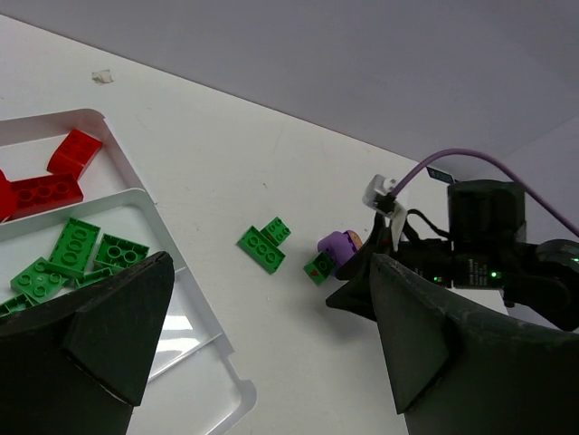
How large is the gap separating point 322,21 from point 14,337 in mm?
546

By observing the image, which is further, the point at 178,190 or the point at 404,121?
the point at 404,121

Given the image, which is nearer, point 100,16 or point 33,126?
point 33,126

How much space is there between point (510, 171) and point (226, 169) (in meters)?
0.70

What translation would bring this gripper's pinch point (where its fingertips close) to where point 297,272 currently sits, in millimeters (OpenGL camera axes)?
(26, -56, -358)

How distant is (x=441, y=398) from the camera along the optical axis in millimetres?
81

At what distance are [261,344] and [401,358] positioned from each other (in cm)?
34.2

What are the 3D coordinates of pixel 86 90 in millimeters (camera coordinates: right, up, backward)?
(-253, 168, -453)

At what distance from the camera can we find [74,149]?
386 millimetres

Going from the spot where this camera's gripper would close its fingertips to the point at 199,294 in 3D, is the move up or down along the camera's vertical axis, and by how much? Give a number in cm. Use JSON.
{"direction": "down", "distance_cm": 6.3}

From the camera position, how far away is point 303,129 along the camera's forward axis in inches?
26.14

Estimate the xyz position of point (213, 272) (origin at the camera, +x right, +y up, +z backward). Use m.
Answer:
(-0.086, -0.063, -0.437)

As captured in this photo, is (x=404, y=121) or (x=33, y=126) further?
(x=404, y=121)

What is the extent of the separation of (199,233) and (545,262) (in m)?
0.37

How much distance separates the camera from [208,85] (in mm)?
577

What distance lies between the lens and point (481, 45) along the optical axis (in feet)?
1.88

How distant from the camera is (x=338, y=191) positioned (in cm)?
63.9

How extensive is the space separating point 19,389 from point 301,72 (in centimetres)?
58.6

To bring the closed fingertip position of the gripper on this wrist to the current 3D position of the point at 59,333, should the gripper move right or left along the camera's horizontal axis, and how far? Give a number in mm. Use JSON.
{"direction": "left", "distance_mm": 42}

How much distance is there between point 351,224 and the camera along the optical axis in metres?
0.62

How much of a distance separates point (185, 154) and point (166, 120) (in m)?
0.06

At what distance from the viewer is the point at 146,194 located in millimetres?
392

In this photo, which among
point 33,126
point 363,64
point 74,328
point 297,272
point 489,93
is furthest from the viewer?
point 489,93

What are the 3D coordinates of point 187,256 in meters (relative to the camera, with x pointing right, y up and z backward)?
(-0.114, -0.043, -0.428)

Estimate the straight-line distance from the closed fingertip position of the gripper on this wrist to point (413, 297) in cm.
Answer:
6.7

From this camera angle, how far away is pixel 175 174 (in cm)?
46.9

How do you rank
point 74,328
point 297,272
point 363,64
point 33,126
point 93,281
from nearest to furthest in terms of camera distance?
1. point 74,328
2. point 93,281
3. point 33,126
4. point 297,272
5. point 363,64
